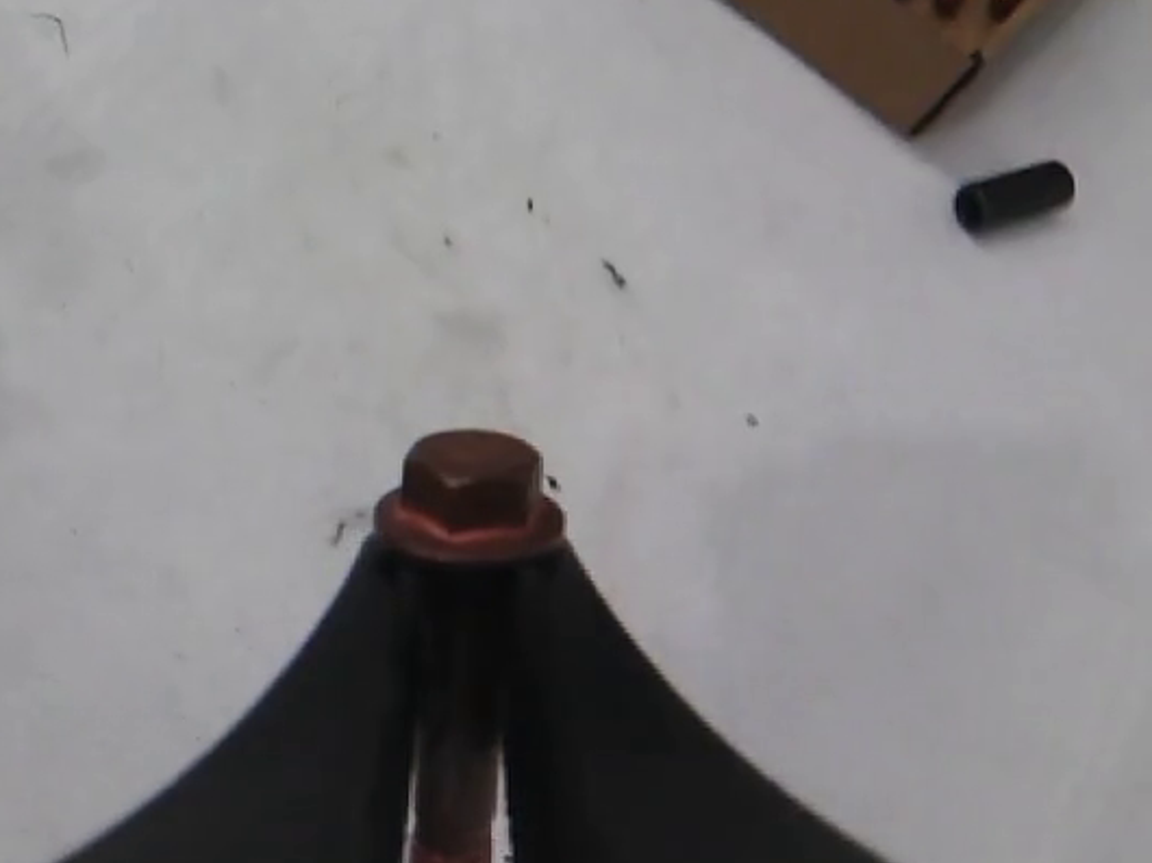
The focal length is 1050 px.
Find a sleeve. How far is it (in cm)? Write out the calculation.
Location: (1018, 194)
Edge pixels: (954, 215), (1075, 181)
Size in pixels = sqrt((1075 - 954)**2 + (215 - 181)**2) = 126 px
Actual size ~ 4.2 cm
Distance from the camera = focal length * actual size / size in pixels = 1050 * 4.2 / 126 = 35.0 cm
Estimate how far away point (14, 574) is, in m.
0.30
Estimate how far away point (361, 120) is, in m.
0.36
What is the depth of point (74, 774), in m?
0.29
